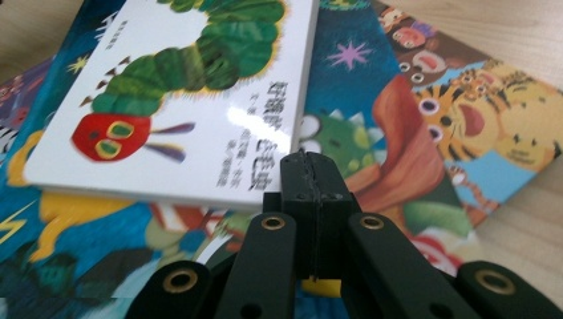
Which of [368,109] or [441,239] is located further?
[368,109]

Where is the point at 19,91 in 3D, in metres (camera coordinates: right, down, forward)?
(-0.187, -0.050, 0.205)

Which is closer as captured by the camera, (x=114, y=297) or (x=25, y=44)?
(x=114, y=297)

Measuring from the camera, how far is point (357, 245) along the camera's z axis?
63mm

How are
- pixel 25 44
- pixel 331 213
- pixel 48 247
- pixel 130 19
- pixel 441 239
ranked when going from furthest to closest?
pixel 25 44 > pixel 130 19 > pixel 48 247 > pixel 441 239 > pixel 331 213

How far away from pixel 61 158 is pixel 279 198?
12.0 centimetres

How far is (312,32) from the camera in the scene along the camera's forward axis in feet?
0.504

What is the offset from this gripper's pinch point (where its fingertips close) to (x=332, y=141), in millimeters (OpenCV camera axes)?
(13, -16, 10)

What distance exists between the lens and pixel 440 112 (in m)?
0.130

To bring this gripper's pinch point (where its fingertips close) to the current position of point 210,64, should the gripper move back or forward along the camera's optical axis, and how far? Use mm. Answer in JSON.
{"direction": "forward", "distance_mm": 38}

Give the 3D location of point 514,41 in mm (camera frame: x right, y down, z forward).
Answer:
(138, -70, 169)

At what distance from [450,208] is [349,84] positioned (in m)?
0.070

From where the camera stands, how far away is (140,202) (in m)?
0.126

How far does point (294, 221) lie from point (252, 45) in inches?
4.44

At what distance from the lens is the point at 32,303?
0.111 m

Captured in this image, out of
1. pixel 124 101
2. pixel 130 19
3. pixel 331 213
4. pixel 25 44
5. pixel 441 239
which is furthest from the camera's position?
pixel 25 44

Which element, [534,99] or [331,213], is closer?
[331,213]

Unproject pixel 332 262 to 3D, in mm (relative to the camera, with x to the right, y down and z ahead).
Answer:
(14, 27, 76)

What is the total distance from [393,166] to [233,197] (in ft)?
0.209

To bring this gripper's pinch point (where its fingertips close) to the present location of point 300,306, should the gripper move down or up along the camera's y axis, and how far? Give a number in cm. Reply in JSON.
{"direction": "down", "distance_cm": 3.7}

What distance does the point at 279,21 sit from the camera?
0.156 metres

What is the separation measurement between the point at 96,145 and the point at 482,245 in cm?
17.9

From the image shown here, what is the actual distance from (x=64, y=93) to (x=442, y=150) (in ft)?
0.707

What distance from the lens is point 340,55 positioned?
0.487 feet

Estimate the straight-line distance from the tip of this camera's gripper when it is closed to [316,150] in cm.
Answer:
1.7

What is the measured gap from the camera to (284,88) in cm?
13.4

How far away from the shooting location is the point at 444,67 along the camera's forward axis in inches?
5.63
